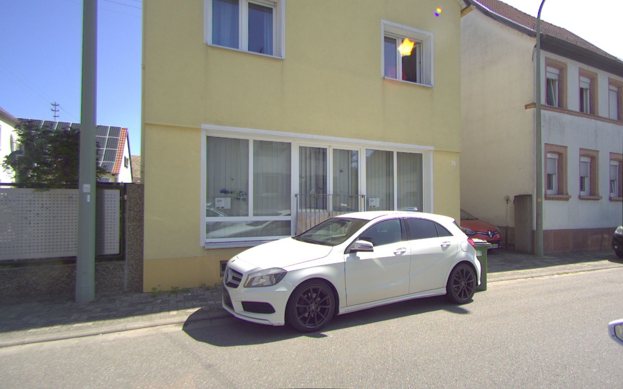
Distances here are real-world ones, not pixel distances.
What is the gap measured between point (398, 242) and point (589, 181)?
1138cm

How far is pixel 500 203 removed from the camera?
11.1m

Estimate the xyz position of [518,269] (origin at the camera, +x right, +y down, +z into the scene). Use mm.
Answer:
(4908, 1683, 7671)

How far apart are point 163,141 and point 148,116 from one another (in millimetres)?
462

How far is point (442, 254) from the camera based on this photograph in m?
4.93

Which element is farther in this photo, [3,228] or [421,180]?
[421,180]

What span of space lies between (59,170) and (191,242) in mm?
2337

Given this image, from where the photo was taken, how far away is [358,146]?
7.64m

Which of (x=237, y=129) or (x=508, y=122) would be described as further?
(x=508, y=122)

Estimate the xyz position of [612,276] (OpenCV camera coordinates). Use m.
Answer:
(6.52, 1.67, 6.96)

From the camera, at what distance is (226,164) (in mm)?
6537

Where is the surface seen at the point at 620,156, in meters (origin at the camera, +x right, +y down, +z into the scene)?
(11.95, -1.53, 12.44)

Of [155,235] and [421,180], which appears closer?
[155,235]

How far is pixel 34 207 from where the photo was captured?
5.05m

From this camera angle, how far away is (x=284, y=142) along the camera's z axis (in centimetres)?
709

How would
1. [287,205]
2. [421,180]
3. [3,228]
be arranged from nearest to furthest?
[3,228] < [287,205] < [421,180]

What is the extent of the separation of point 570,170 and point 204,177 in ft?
39.1

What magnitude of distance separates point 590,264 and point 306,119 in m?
8.18

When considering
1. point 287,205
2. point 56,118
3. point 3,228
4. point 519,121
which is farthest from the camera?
point 56,118

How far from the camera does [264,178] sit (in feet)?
22.7

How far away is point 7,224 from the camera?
499 cm

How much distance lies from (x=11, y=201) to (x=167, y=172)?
7.41 ft

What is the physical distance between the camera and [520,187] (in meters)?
10.5
